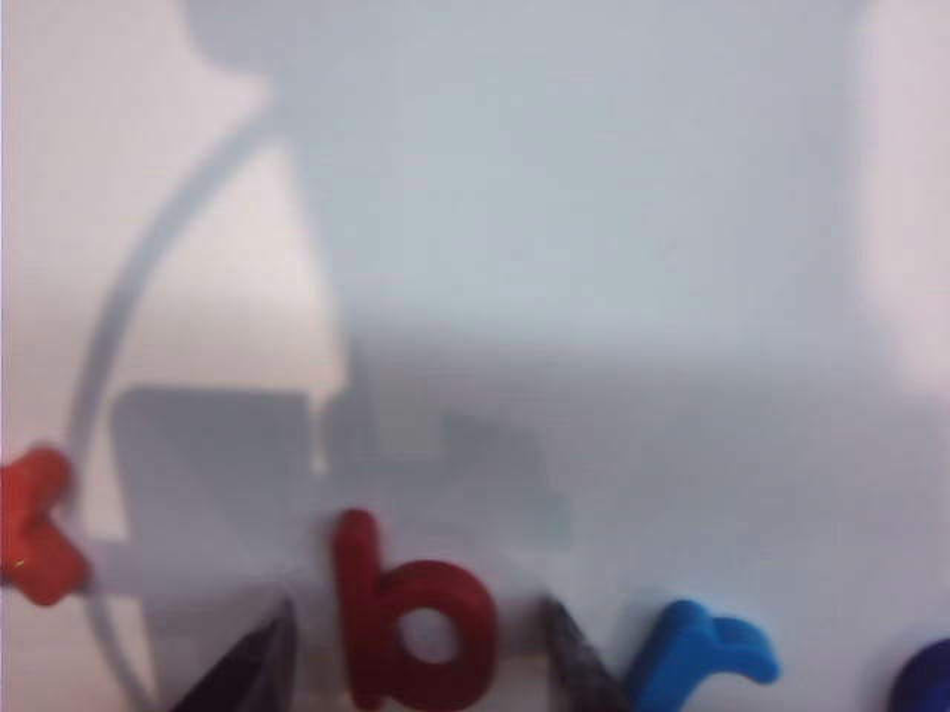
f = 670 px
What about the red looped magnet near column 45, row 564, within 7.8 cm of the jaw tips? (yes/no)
Yes.
